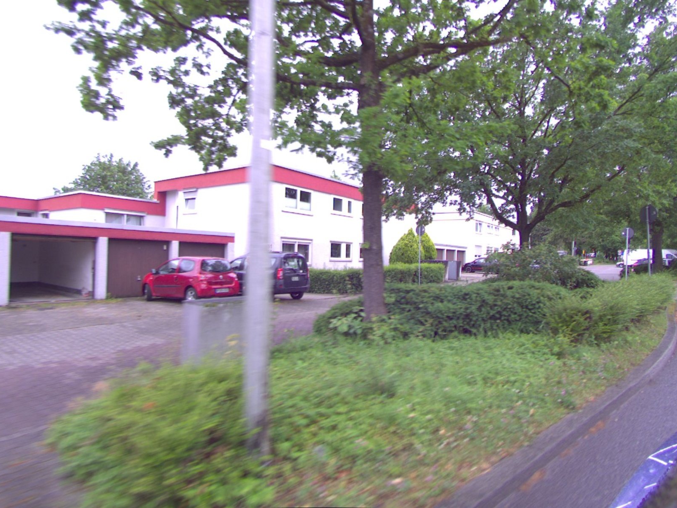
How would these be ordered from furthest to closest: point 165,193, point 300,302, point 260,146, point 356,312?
point 165,193 > point 300,302 > point 356,312 > point 260,146

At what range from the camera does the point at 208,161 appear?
10.5m

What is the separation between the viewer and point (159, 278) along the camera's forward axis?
13.2 meters

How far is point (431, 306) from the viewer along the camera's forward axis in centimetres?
654

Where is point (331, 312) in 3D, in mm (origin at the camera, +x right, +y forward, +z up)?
(-129, 7144, -955)

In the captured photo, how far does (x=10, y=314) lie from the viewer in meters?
9.84

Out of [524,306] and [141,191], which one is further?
[141,191]

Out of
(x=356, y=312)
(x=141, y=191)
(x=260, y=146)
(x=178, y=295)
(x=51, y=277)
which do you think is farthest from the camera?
(x=141, y=191)

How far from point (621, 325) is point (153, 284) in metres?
12.4

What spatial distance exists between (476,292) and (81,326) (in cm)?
808

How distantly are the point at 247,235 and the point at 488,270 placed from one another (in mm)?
13250

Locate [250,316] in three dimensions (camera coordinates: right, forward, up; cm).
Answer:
(-233, 1103, -159)

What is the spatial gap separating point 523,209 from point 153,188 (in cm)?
2111

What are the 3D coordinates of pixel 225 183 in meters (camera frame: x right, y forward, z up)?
(-5.95, 21.98, 3.56)

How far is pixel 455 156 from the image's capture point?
689 centimetres

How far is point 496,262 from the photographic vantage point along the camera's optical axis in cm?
971

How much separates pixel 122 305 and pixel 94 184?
40.9 m

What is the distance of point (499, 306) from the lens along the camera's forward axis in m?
6.36

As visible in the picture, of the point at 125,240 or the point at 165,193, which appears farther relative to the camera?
the point at 165,193

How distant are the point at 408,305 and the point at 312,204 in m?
16.8

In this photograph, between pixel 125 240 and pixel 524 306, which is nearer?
pixel 524 306

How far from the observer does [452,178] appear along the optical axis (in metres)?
17.5

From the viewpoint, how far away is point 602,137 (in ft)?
31.8
